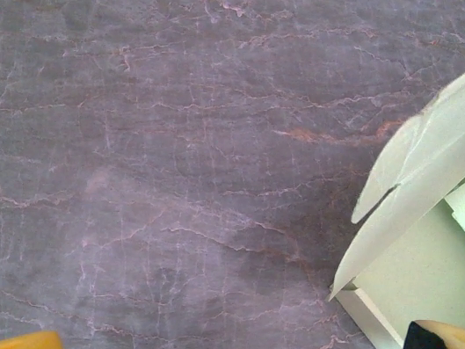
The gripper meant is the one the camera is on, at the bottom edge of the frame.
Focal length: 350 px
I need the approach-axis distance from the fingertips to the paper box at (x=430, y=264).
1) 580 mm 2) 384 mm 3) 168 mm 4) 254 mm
3
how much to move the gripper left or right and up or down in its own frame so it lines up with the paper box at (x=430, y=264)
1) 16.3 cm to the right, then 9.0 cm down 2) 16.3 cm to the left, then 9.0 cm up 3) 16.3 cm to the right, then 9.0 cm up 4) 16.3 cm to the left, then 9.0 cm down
1
